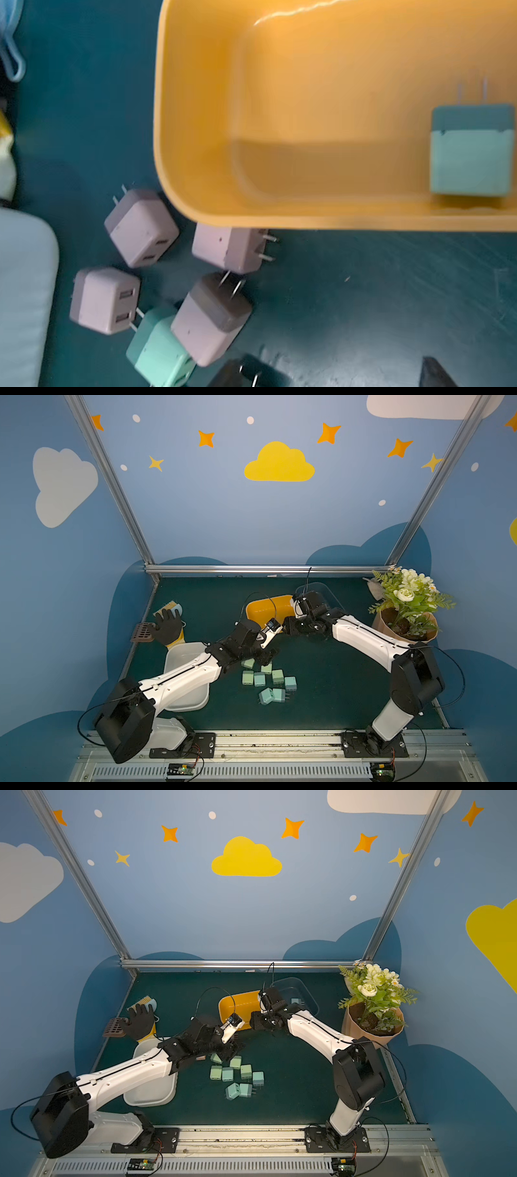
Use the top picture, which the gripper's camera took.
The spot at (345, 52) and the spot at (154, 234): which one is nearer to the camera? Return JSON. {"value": "spot at (345, 52)"}
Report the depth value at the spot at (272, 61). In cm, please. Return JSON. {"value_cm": 24.7}
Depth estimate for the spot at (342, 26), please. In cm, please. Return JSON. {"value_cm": 22.0}
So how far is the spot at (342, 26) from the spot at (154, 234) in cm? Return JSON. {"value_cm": 19.9}
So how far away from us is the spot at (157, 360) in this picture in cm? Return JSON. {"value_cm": 25.2}
